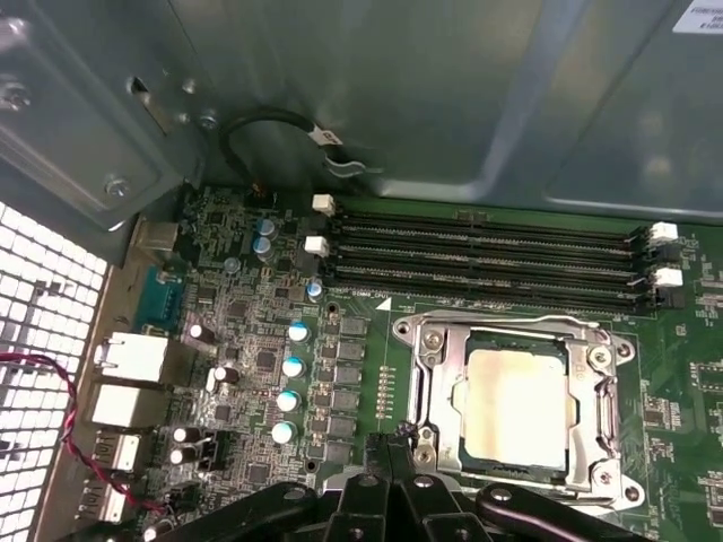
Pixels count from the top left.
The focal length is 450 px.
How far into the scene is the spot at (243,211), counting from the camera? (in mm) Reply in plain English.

The range from the camera to the spot at (243,211) is 222 mm.

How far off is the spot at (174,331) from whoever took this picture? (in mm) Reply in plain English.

The range from the camera to the spot at (174,331) is 203 mm.

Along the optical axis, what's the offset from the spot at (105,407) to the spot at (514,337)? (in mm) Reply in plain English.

Taking the spot at (105,407) as the reference, the spot at (514,337) is farther away by 26 mm.

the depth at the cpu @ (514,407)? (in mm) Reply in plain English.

The camera depth at the cpu @ (514,407) is 180 mm.

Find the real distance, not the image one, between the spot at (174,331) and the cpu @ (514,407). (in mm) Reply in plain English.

The estimated distance from the cpu @ (514,407) to the spot at (174,331) is 151 mm.

